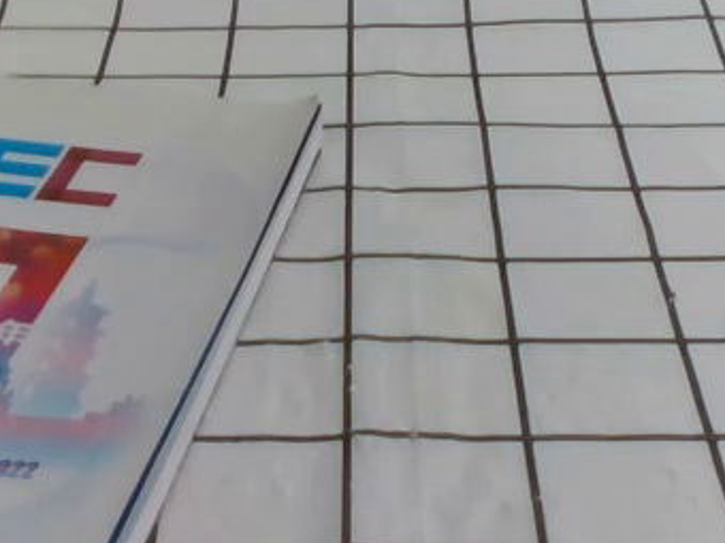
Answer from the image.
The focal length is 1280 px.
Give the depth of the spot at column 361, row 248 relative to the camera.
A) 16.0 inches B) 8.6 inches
A
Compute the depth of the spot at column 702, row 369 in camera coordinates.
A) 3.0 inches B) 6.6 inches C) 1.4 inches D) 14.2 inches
D
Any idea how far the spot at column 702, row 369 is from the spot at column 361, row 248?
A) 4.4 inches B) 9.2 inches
A
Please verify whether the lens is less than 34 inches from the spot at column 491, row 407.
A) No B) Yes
B
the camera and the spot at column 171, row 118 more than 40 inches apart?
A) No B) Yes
A
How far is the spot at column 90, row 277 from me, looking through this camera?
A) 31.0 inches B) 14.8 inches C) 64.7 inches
B
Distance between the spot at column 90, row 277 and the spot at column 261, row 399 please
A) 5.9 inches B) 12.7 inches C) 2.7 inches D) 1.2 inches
C
